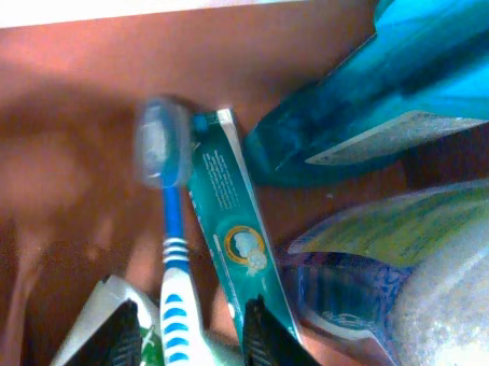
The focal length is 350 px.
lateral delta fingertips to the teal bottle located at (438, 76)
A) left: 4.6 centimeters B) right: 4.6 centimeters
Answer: B) right: 4.6 centimeters
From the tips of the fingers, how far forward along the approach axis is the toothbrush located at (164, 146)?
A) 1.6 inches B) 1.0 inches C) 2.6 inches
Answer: C) 2.6 inches
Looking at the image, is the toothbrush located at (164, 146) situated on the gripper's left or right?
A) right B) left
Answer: B) left
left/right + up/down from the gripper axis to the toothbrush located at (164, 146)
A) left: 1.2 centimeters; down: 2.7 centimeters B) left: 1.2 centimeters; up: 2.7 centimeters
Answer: B) left: 1.2 centimeters; up: 2.7 centimeters
